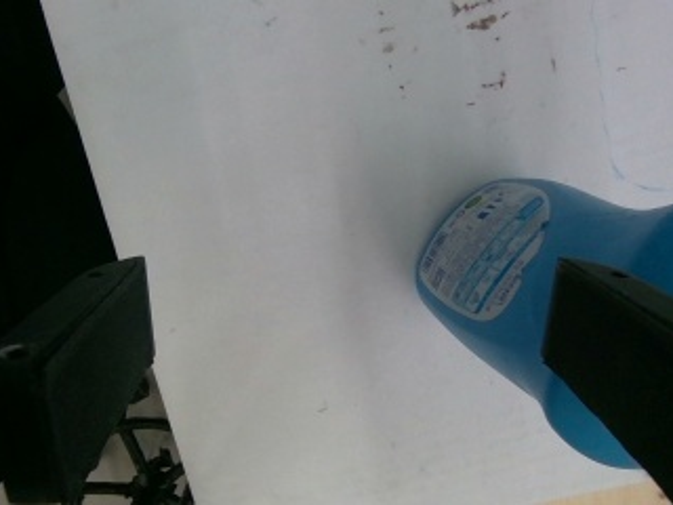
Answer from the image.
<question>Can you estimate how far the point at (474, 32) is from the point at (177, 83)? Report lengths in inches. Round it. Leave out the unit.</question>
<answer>7</answer>
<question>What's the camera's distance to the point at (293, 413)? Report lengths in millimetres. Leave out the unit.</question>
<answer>294</answer>
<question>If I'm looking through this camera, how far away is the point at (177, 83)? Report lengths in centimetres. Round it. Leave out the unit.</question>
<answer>25</answer>
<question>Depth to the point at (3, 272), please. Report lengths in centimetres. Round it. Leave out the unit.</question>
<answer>35</answer>
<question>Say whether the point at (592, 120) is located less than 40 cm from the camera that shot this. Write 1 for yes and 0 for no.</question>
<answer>1</answer>
